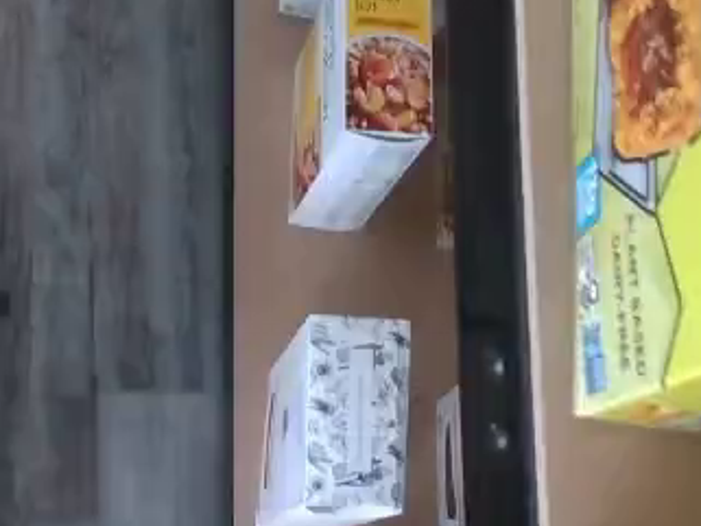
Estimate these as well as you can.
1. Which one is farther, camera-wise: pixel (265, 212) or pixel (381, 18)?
pixel (265, 212)
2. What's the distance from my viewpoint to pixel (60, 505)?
39.5 inches
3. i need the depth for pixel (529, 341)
13.7 inches
